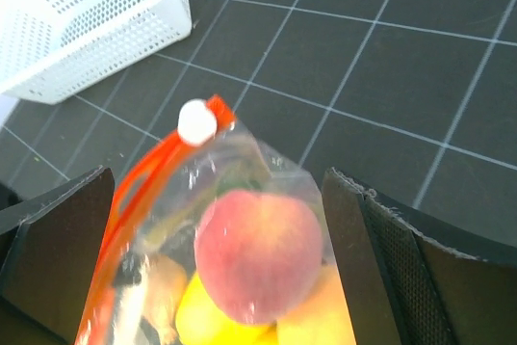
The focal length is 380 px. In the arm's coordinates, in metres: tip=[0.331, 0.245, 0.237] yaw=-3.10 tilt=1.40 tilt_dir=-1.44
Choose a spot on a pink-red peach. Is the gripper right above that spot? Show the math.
Pink-red peach: pixel (258, 240)
Spot straight below the gripper: (275, 221)
Offset right in the image ≈ -0.010 m
Offset up in the image ≈ -0.009 m
Image right, in the arm's axes = (cos(yaw), sin(yaw)) = (cos(-3.10), sin(-3.10)) = (-0.999, -0.042)
Image up, in the arm's axes = (-sin(yaw), cos(yaw)) = (0.042, -0.999)
Move = offset right × image right + offset up × image up = -0.010 × (-0.999, -0.042) + (-0.009) × (0.042, -0.999) = (0.010, 0.009) m
Target = tip + move = (0.331, 0.245) + (0.010, 0.009) = (0.341, 0.254) m
Distance to move = √(0.010² + 0.009²) = 0.013 m
Lined up (within 0.02 m)? 0.013 < 0.02, so yes
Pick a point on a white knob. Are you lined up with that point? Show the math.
White knob: pixel (196, 128)
Spot straight below the gripper: (275, 221)
Offset right in the image ≈ -0.005 m
Offset up in the image ≈ 0.020 m
Image right, in the arm's axes = (cos(yaw), sin(yaw)) = (cos(-3.10), sin(-3.10)) = (-0.999, -0.042)
Image up, in the arm's axes = (-sin(yaw), cos(yaw)) = (0.042, -0.999)
Move = offset right × image right + offset up × image up = -0.005 × (-0.999, -0.042) + 0.020 × (0.042, -0.999) = (0.006, -0.020) m
Target = tip + move = (0.331, 0.245) + (0.006, -0.020) = (0.337, 0.225) m
Distance to move = √(0.006² + (-0.020)²) = 0.021 m
Lined up (within 0.02 m)? 0.021 ≥ 0.02, so no
